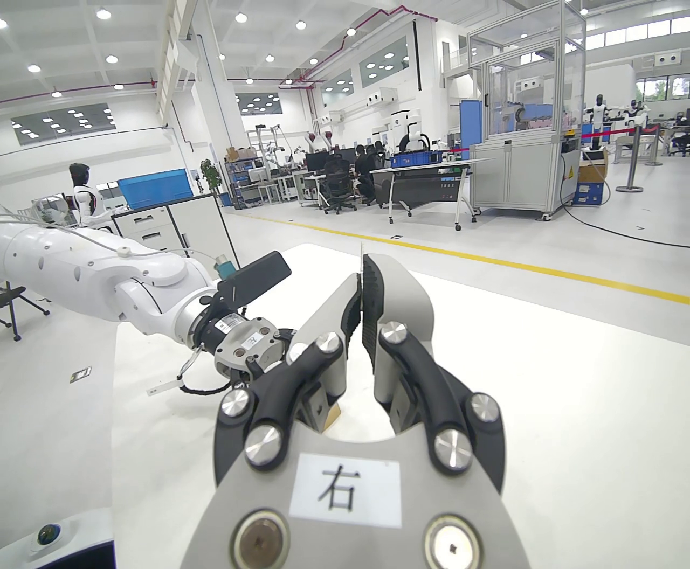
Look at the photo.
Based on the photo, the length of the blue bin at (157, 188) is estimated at 0.5 metres.
